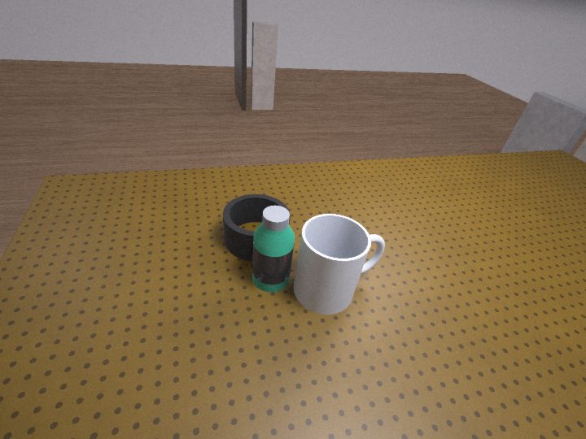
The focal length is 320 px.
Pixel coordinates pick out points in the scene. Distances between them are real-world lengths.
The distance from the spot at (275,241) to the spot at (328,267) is 6.5 cm.
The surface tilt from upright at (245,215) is 0°.
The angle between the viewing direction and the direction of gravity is 51°.
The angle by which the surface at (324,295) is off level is 90°.
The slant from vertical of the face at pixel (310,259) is 0°.
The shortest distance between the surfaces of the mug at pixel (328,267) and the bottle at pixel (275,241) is 0.7 cm.
